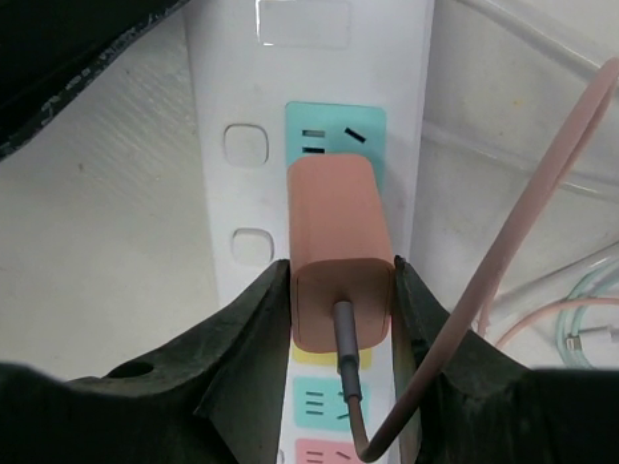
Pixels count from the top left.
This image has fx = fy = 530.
[request] Am I right that pixel 438,315 is closer to the camera than pixel 141,59, or not? Answer yes or no.
[reply] Yes
[request] Am I right that pixel 44,156 is closer to the camera than pixel 349,213, or not? Answer yes or no.
[reply] No
[request] Am I right that pixel 485,0 is closer to the camera than pixel 35,178, or not? Answer yes or no.
[reply] Yes
[request] Based on this photo, what's the distance between pixel 485,0 and pixel 349,213?
[reply] 9.7 cm
[request] Kindly provide the distance between pixel 44,156 and pixel 141,59.
[reply] 6.6 cm
[request] What is the distance between the camera and pixel 140,160?
[reply] 22.9 cm
